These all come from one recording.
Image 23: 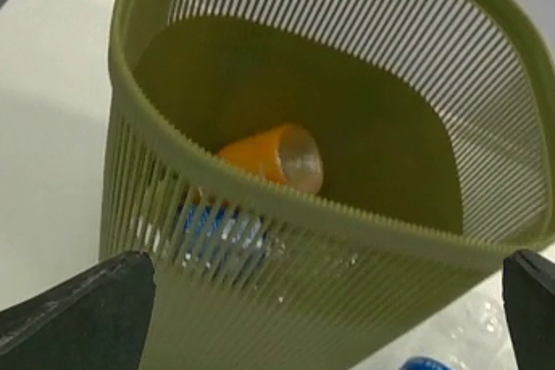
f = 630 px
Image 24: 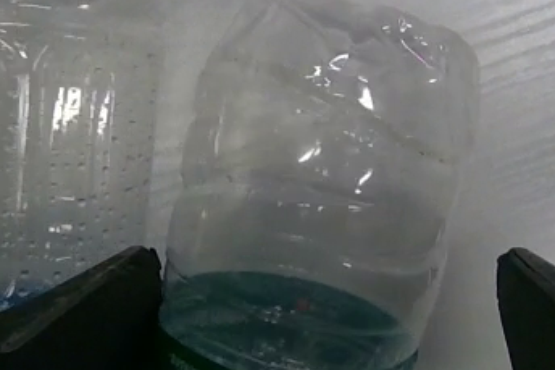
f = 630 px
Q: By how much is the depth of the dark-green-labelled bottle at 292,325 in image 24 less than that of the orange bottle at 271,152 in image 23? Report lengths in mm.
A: 375
